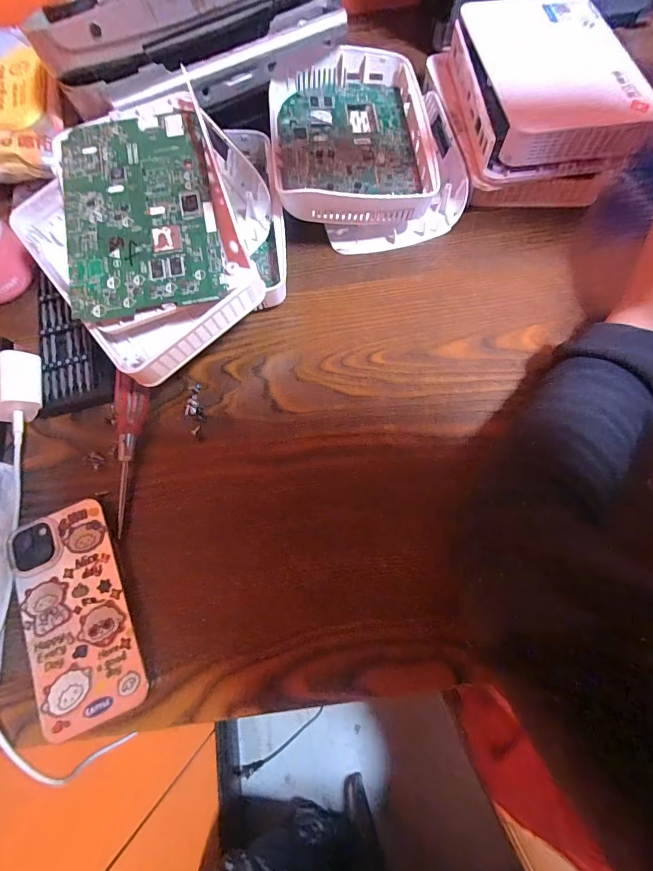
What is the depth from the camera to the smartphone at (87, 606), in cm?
26.6
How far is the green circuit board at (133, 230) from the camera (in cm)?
27.5
